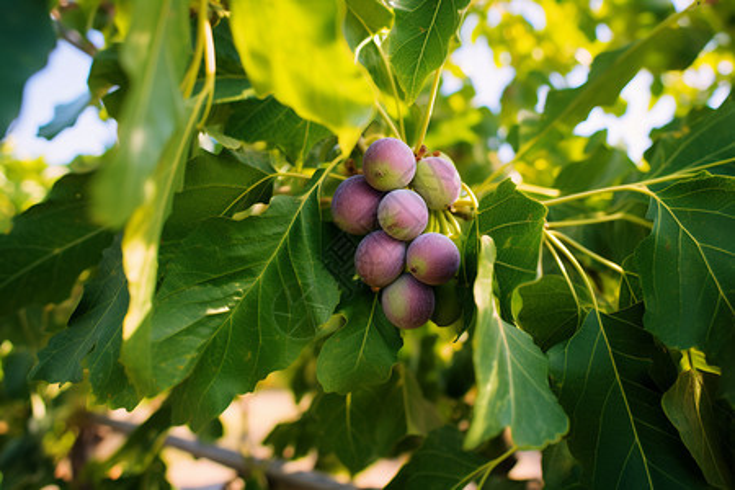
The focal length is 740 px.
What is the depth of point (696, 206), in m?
0.502
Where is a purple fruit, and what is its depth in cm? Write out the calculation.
Location: (355, 206)
Edge pixels: (355, 177), (356, 234)
Size in the image = sqrt((356 - 355)**2 + (234 - 177)**2) = 57 px
True size ~ 3.8 cm
Depth = focal length * true size / size in the image = 740 * 3.8 / 57 = 49.3 cm
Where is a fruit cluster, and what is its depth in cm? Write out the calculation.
Location: (402, 227)
Edge pixels: (391, 138), (415, 327)
Size in the image = sqrt((415 - 391)**2 + (327 - 138)**2) = 191 px
True size ~ 12.5 cm
Depth = focal length * true size / size in the image = 740 * 12.5 / 191 = 48.4 cm
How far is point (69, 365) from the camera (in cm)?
48.3
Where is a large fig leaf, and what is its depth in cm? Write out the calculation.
Location: (234, 307)
Edge pixels: (155, 392), (319, 180)
Size in the image = sqrt((319 - 155)**2 + (392 - 180)**2) = 268 px
True size ~ 17.0 cm
Depth = focal length * true size / size in the image = 740 * 17.0 / 268 = 46.9 cm
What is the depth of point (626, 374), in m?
0.487
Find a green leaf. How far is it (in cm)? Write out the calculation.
Location: (152, 229)
Edge pixels: (123, 360), (191, 102)
Size in the image = sqrt((191 - 123)**2 + (360 - 102)**2) = 267 px
True size ~ 12.6 cm
Depth = focal length * true size / size in the image = 740 * 12.6 / 267 = 34.9 cm
